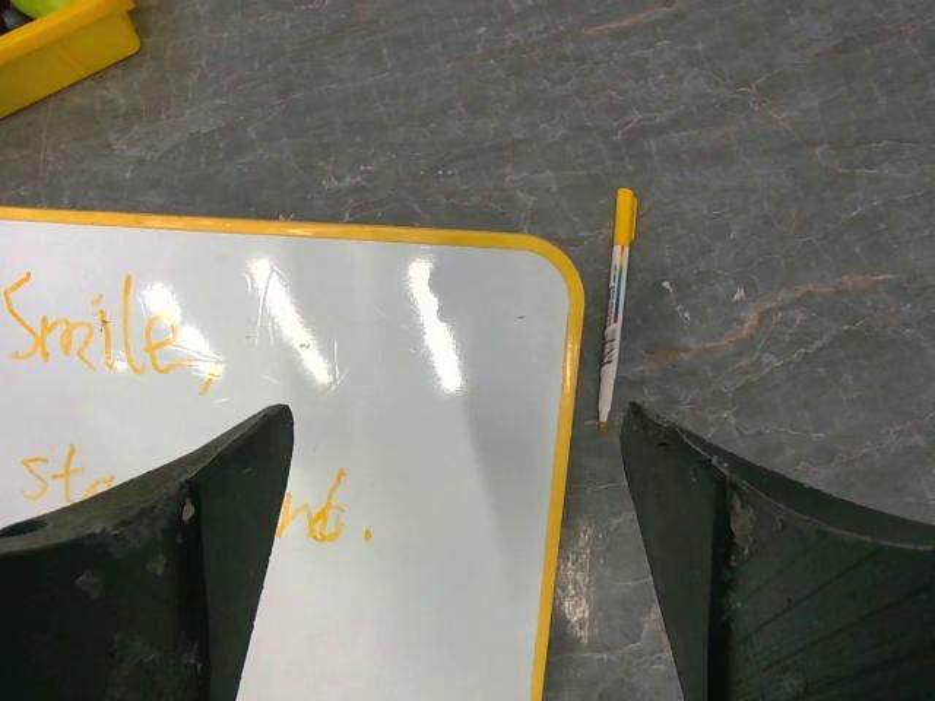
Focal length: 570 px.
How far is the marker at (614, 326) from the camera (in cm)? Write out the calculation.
Actual span: about 16.6 cm
Edge pixels: (605, 427), (628, 190)
Span in the image = sqrt((628 - 605)^2 + (427 - 190)^2) = 238 px
Depth = focal length * actual span / span in the image = 570 * 16.6 / 238 = 39.8 cm
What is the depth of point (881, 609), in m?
0.060
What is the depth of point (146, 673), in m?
0.081
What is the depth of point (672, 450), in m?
0.121
